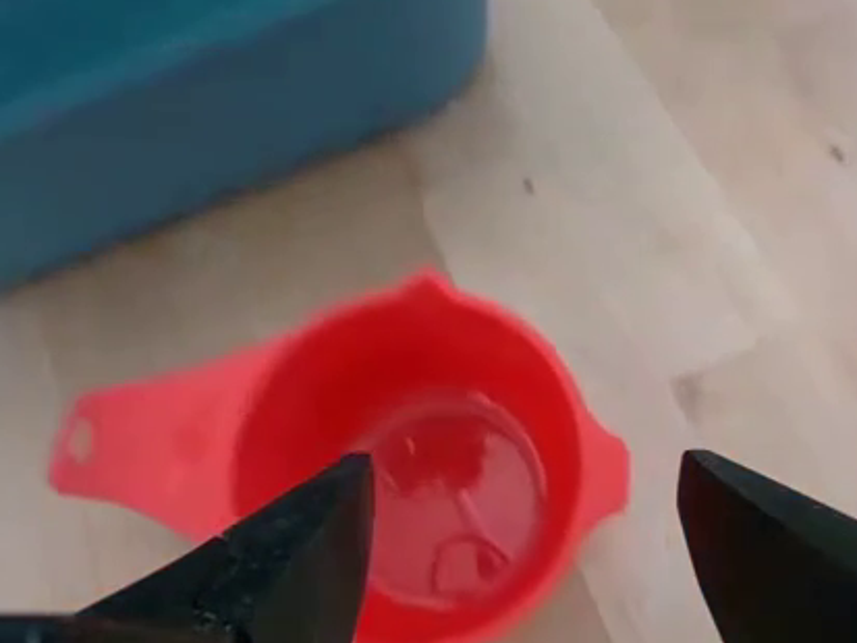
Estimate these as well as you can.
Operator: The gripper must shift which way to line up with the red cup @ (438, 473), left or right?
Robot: Left.
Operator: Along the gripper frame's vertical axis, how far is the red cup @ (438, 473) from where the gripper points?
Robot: Down by 4.4 cm.
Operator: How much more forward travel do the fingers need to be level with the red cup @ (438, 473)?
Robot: Roughly 8.0 cm.
